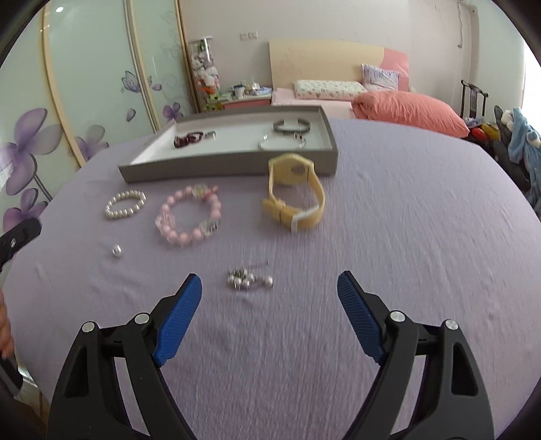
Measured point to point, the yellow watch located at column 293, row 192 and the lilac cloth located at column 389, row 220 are 0.106 metres apart.
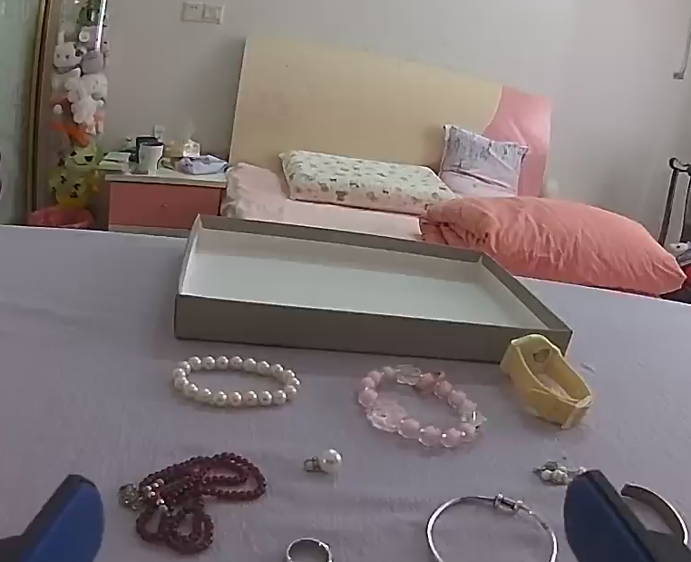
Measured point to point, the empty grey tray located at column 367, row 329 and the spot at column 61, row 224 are 1.870 metres apart.
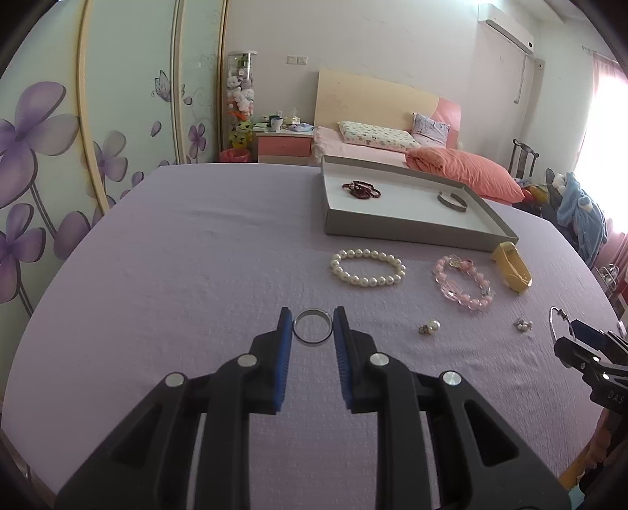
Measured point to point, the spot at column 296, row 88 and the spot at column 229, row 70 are 0.625 metres apart.
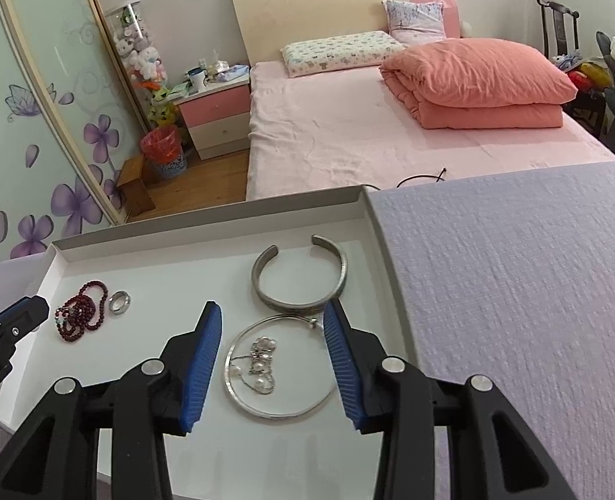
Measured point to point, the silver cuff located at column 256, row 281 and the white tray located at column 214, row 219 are 0.071 metres apart.
